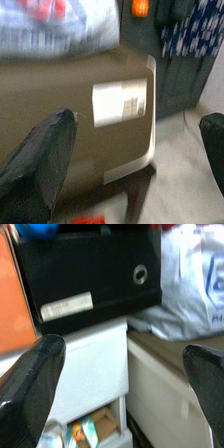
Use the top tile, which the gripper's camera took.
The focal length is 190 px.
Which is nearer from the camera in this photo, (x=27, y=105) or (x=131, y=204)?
(x=27, y=105)

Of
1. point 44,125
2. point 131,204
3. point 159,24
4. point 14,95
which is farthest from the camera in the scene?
point 159,24

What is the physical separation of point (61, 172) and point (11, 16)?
1.002 ft

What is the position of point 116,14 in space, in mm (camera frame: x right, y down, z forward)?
(11, -205, 393)

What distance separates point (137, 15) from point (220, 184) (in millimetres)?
807

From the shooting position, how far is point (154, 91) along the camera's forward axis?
0.338 meters

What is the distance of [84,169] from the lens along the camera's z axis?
319mm

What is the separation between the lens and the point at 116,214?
2.697 feet

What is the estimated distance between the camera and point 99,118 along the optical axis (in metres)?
0.299

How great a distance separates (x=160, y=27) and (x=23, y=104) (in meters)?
0.817

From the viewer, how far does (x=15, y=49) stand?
31.5 centimetres

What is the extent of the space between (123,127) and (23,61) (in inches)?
8.24

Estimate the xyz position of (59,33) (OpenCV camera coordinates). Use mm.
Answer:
(-87, -129, 315)

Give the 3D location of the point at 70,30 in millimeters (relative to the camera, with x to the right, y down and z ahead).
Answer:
(-70, -136, 320)

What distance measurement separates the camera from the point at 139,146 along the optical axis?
36.5 cm

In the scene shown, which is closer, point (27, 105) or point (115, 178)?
point (27, 105)

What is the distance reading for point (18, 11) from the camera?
0.298 m

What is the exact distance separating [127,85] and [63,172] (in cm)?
23.8

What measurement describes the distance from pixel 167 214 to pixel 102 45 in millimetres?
785

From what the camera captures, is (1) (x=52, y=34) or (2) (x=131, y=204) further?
(2) (x=131, y=204)

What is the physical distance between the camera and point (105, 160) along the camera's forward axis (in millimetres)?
333

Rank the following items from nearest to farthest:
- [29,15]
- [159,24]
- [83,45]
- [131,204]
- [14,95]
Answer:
[14,95] < [29,15] < [83,45] < [131,204] < [159,24]

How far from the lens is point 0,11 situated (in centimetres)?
29.3
